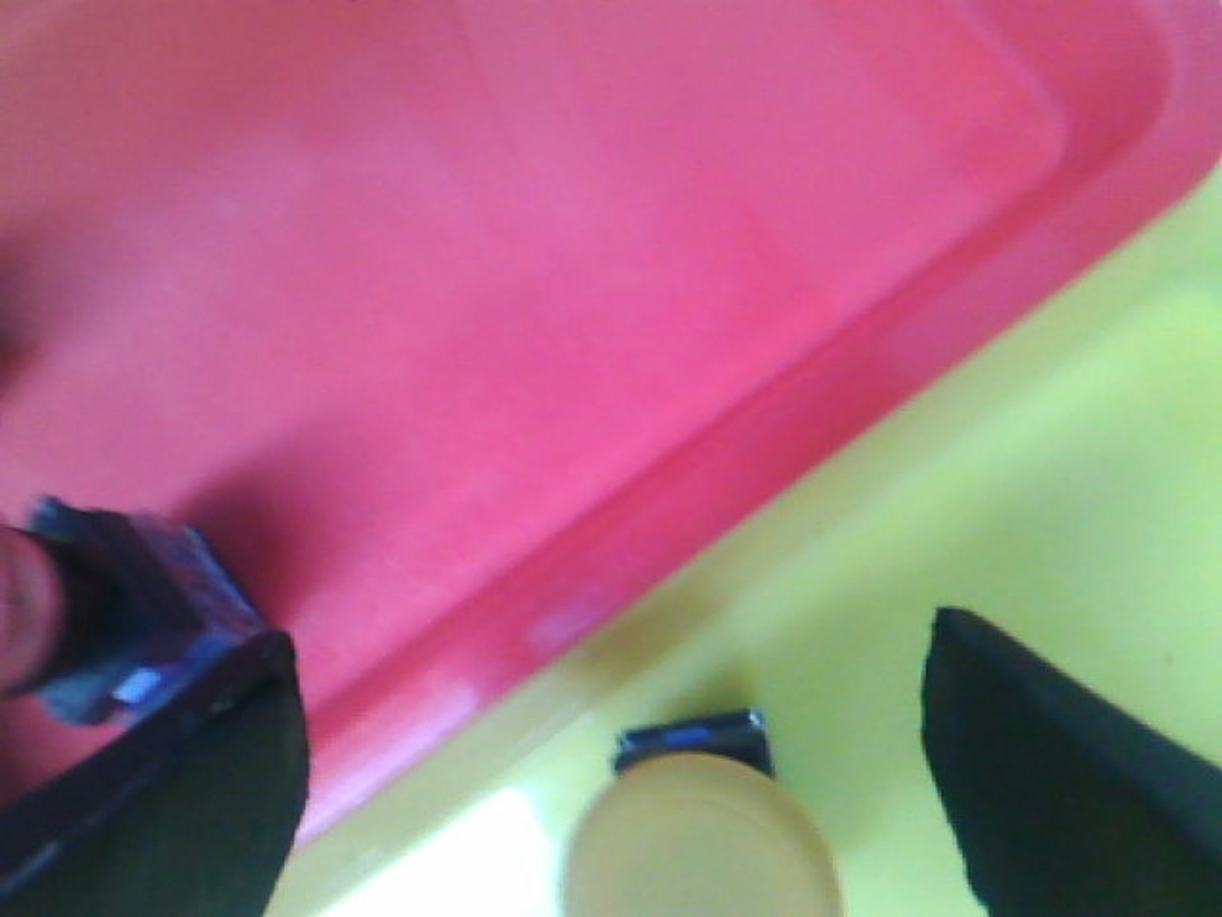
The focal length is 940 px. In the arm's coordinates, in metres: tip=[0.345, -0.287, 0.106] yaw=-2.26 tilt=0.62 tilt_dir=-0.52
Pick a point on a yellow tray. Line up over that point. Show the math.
Yellow tray: at (1070, 480)
Going straight down, the gripper lands at: (678, 688)
Error right in the image ~ 0.084 m
Error up in the image ~ 0.042 m
Image right, in the arm's axes = (cos(yaw), sin(yaw)) = (cos(-2.26), sin(-2.26)) = (-0.636, -0.772)
Image up, in the arm's axes = (-sin(yaw), cos(yaw)) = (0.772, -0.636)
Move = error right * image right + error up * image up = 0.084 * (-0.636, -0.772) + 0.042 * (0.772, -0.636) = (-0.021, -0.092) m
Goal = tip + move = (0.345, -0.287) + (-0.021, -0.092) = (0.324, -0.379) m
Distance to move = sqrt((-0.021)**2 + (-0.092)**2) = 0.094 m
Lined up to begin with (within 0.02 m)? 0.094 >= 0.02, so no
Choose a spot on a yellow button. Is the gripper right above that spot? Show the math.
Yellow button: at (701, 837)
Going straight down, the gripper lands at: (678, 688)
Error right in the image ~ 0.007 m
Error up in the image ~ -0.019 m
Image right, in the arm's axes = (cos(yaw), sin(yaw)) = (cos(-2.26), sin(-2.26)) = (-0.636, -0.772)
Image up, in the arm's axes = (-sin(yaw), cos(yaw)) = (0.772, -0.636)
Move = error right * image right + error up * image up = 0.007 * (-0.636, -0.772) + (-0.019) * (0.772, -0.636) = (-0.019, 0.007) m
Goal = tip + move = (0.345, -0.287) + (-0.019, 0.007) = (0.326, -0.280) m
Distance to move = sqrt((-0.019)**2 + 0.007**2) = 0.02025 m
Lined up (within 0.02 m)? 0.02025 >= 0.02, so no
